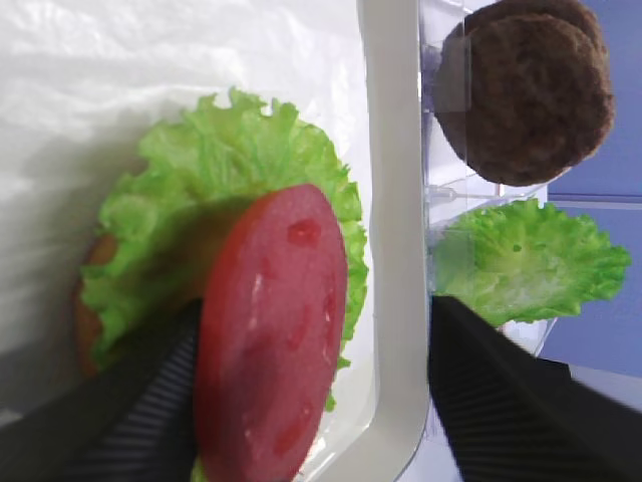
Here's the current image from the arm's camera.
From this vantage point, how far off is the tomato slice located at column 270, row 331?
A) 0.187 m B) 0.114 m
B) 0.114 m
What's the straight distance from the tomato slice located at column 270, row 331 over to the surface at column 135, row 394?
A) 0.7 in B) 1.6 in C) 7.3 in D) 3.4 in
B) 1.6 in
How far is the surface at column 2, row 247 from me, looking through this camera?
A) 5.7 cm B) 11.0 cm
B) 11.0 cm
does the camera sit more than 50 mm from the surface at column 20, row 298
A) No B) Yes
B) Yes
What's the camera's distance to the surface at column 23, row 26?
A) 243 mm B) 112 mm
B) 112 mm
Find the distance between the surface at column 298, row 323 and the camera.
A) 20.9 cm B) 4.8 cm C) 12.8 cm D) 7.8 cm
C) 12.8 cm
